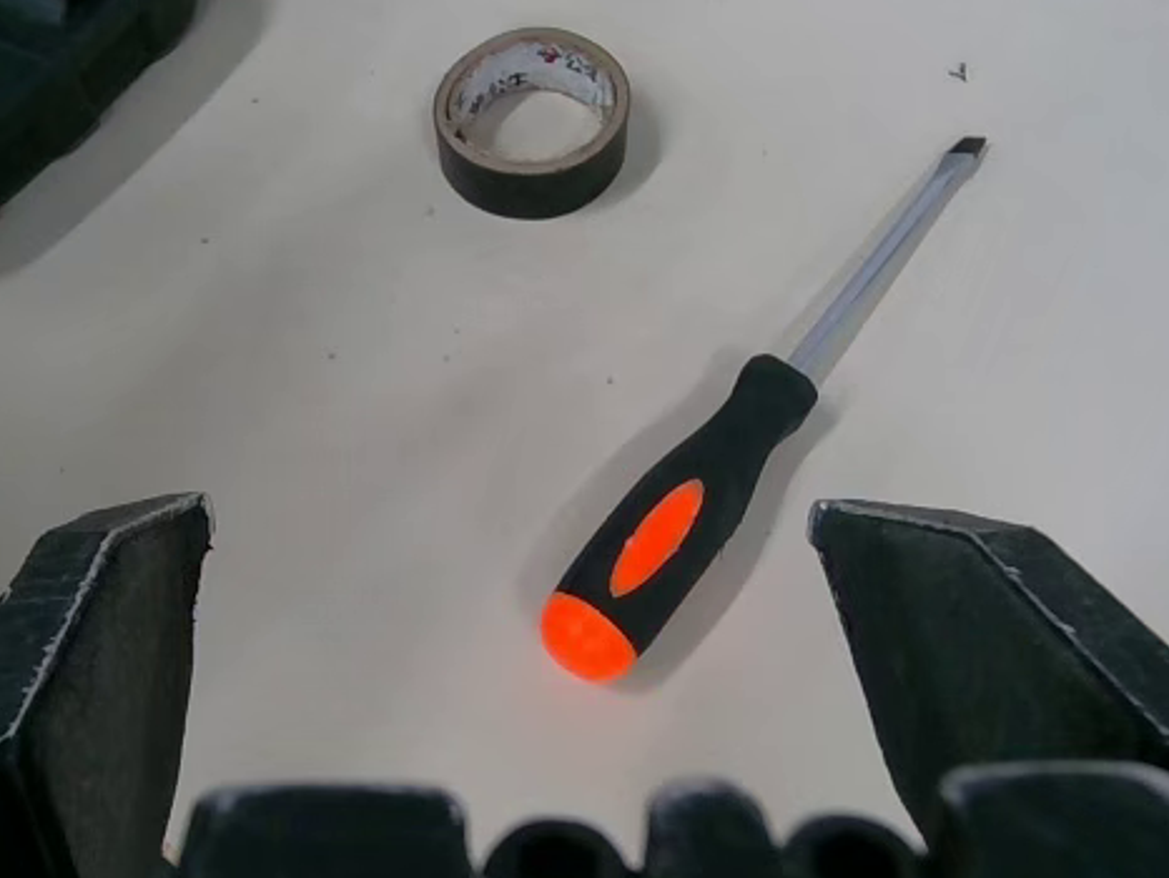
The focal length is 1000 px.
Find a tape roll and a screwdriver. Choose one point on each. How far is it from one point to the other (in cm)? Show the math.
Tape roll: at (538, 58), depth: about 27.0 cm
Screwdriver: at (671, 528), depth: about 20.5 cm
Gap across the image: about 12.8 cm
Depth gap = 27.0 - 20.5 = 6.5 cm
Total distance = sqrt(gap across the image^2 + depth gap^2) = sqrt(12.8^2 + 6.5^2) = 14.4 cm
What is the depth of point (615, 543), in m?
0.20
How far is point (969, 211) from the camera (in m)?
0.25
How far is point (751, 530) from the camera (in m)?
0.22
